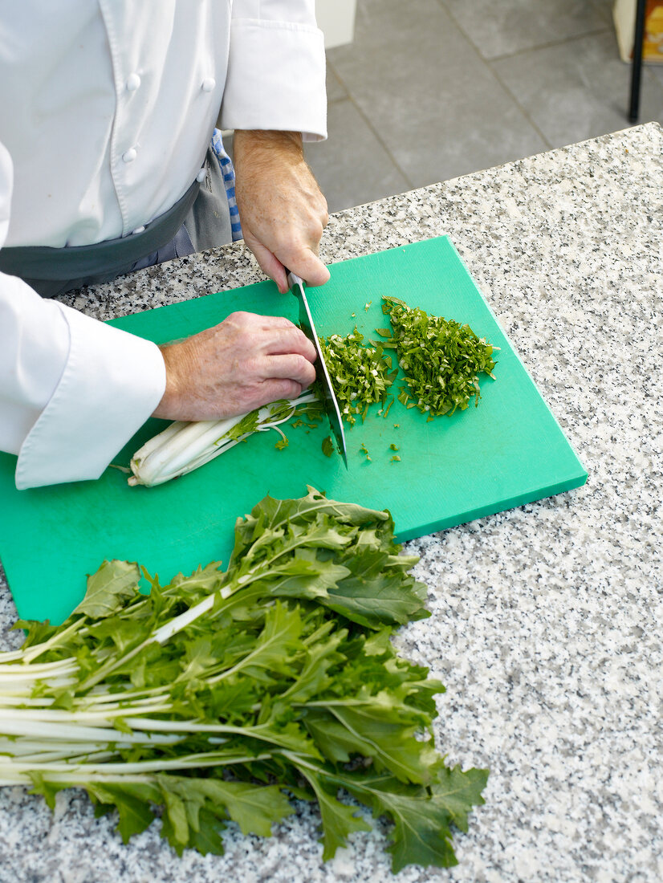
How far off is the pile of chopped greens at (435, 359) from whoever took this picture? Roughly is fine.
122 centimetres
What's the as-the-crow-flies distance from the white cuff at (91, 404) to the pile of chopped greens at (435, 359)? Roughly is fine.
33 centimetres
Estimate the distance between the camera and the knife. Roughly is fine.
121 centimetres
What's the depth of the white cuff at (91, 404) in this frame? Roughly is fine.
115 centimetres
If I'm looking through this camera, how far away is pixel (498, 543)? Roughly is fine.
118 centimetres
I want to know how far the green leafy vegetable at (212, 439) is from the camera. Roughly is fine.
121 centimetres
